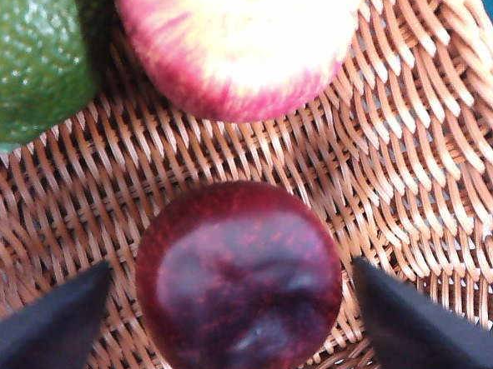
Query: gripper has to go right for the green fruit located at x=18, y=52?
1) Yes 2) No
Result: 2) No
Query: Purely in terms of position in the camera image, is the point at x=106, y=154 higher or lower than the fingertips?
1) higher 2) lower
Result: 1) higher
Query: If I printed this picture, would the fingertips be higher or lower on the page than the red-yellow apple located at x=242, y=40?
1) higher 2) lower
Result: 2) lower
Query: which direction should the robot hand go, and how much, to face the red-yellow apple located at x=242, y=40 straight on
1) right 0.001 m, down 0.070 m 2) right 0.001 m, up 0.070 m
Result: 2) right 0.001 m, up 0.070 m
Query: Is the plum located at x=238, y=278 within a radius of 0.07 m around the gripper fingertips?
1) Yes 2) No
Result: 1) Yes
